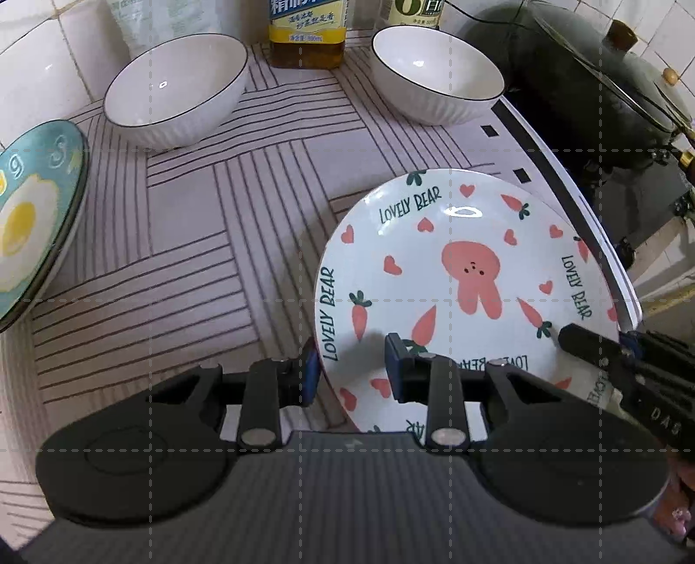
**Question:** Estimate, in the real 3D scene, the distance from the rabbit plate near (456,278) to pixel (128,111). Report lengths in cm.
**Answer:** 30.0cm

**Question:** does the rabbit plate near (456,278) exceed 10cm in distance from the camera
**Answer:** Yes

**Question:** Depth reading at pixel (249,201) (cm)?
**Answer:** 23.0cm

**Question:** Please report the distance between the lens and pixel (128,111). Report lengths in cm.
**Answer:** 20.7cm

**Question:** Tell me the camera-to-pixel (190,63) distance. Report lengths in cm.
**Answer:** 21.7cm

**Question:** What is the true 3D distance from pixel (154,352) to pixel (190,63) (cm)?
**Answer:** 24.1cm

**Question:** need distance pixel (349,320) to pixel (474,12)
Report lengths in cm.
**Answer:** 45.9cm

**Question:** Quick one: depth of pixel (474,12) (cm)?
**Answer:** 32.6cm

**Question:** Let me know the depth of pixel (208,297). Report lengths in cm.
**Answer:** 19.8cm

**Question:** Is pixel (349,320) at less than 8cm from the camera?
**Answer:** No

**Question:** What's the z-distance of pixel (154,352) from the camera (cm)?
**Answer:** 17.5cm

